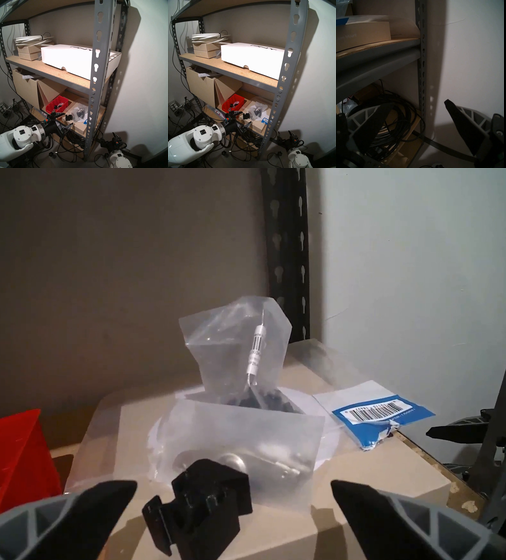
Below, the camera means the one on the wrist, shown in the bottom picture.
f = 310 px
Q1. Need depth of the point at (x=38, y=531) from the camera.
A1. Roughly 6.3 cm from the viewpoint.

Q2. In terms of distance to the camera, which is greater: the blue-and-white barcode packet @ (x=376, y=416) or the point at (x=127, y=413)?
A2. The point at (x=127, y=413) is the farther one.

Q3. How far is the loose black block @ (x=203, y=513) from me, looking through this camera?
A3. Somewhere near 12.1 cm.

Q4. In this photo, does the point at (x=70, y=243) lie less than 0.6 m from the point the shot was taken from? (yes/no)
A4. yes

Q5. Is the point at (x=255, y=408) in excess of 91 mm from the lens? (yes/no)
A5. yes

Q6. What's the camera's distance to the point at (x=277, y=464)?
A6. About 15.1 cm from the camera.

